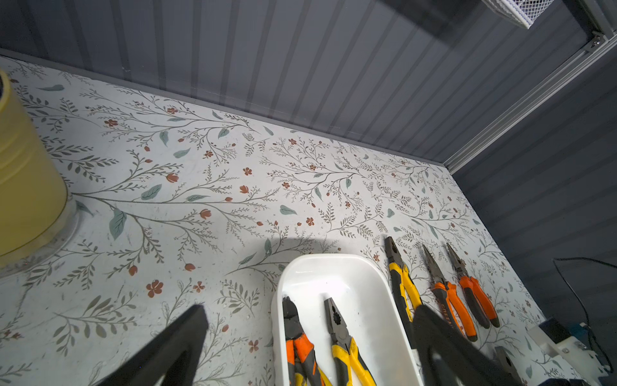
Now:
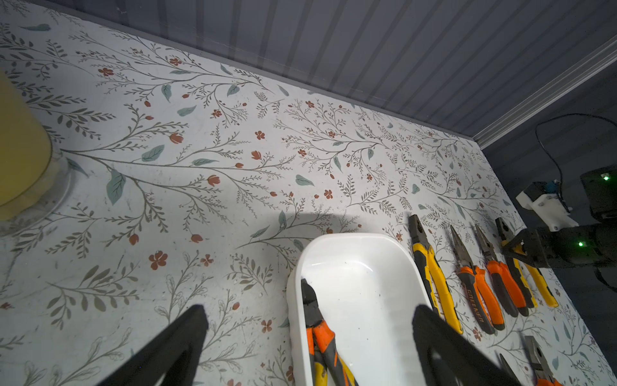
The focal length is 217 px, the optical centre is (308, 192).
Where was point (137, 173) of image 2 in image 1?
[136, 211]
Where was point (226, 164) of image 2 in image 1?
[216, 199]
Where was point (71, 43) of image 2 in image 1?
[82, 100]
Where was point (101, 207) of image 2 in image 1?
[104, 243]
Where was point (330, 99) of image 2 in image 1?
[311, 136]
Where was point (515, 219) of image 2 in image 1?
[485, 237]
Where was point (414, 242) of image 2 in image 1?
[390, 262]
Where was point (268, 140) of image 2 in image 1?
[255, 175]
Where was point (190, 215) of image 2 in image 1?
[184, 246]
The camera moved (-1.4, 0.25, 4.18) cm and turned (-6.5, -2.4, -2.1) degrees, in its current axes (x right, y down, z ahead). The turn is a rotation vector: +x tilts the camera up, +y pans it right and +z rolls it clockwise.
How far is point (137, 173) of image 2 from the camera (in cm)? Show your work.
In image 1: (136, 211)
Lens distortion: small
With the camera's turn undone = (136, 211) rotated by (6.5, 2.4, 2.1) degrees = (151, 180)
Shift in x = 151 - 137 = 14 px
Pixels from centre = 151 - 308 = -157 px
Depth = (focal length * move right - pixels from centre * move ahead) / shift = (217 * (-1.4) - (-157) * 4.18) / 14 = (-303.8 - (-656.26)) / 14 = 352.46 / 14 = 25.2 cm
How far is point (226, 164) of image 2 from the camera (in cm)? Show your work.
In image 1: (216, 199)
Lens distortion: small
With the camera's turn undone = (216, 199) rotated by (6.5, 2.4, 2.1) degrees = (226, 171)
Shift in y = 171 - 164 = 7 px, too small to triangulate
Estimated depth ~ 30.2 cm
